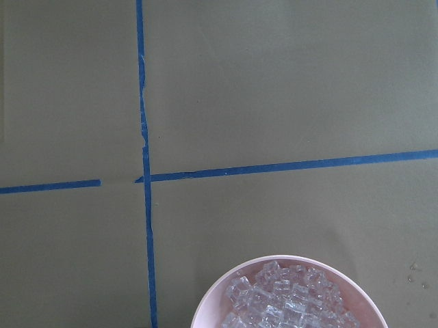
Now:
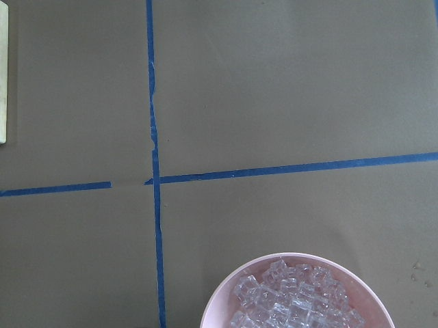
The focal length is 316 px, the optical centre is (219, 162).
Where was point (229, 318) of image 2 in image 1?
[221, 319]
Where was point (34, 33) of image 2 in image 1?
[20, 25]
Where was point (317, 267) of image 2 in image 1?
[312, 269]
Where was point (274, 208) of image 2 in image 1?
[268, 207]
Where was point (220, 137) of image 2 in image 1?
[212, 134]
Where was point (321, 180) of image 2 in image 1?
[317, 178]
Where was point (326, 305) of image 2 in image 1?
[320, 308]
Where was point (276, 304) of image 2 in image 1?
[268, 306]
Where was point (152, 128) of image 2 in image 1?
[142, 124]
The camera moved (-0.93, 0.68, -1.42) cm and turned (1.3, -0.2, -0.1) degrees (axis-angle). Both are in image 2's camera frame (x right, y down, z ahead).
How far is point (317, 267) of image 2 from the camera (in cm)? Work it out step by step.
In image 1: (312, 269)
Lens distortion: small
Without the rotation = (312, 269) rotated by (-1.3, 0.2, 0.1) degrees = (314, 277)
Parallax in y = 277 - 267 = 10 px
Pixels from centre = 277 - 162 = 115 px
Depth = (focal length × move down - pixels from centre × move ahead) / parallax = (316 × 0.68 - 115 × (-1.42)) / 10 = (214.88 - (-163.3)) / 10 = 378.18 / 10 = 37.8 cm
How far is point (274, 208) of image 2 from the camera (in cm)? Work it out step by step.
In image 1: (268, 207)
Lens distortion: small
Without the rotation = (268, 207) rotated by (-1.3, 0.2, 0.1) degrees = (269, 214)
Parallax in y = 214 - 208 = 6 px, too small to triangulate
Depth ≈ 43.2 cm
